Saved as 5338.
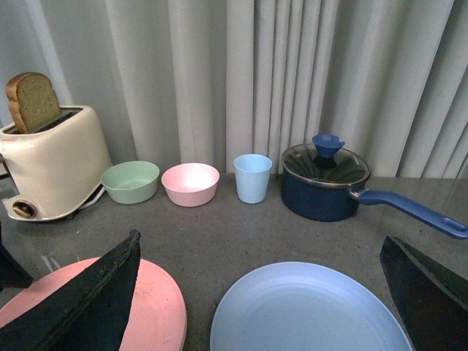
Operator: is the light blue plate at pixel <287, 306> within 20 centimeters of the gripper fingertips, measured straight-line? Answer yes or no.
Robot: No
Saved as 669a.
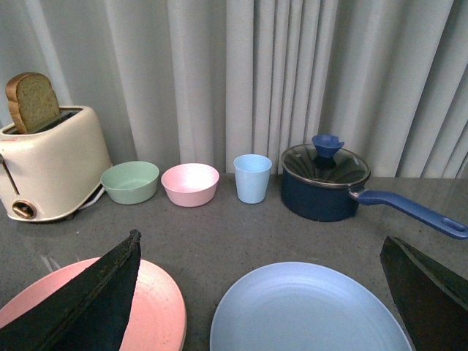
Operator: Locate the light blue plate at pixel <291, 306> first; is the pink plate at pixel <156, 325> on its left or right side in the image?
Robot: Left
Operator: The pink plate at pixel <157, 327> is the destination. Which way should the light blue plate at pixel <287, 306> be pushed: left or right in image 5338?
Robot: Left
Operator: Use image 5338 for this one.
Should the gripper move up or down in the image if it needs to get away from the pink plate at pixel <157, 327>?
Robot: Up
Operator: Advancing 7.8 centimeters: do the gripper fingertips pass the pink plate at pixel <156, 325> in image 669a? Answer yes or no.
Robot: No
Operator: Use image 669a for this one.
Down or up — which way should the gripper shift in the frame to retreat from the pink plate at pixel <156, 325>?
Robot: Up
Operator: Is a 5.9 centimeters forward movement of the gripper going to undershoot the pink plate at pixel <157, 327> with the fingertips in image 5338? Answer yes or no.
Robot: Yes
